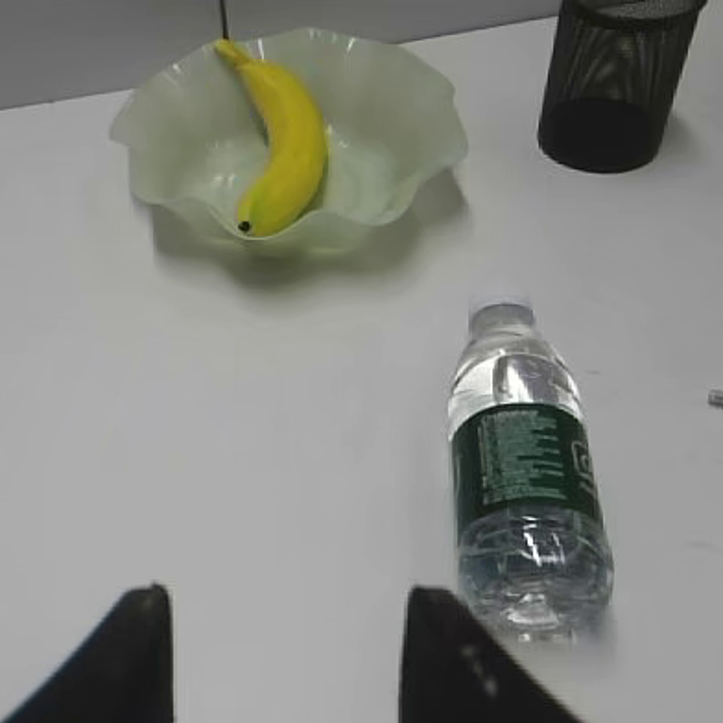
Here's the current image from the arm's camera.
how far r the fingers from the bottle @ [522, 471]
26.4cm
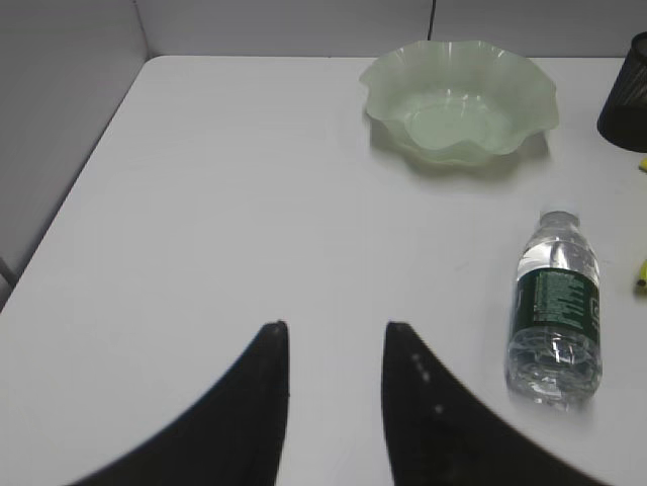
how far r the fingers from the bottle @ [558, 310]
28.1cm
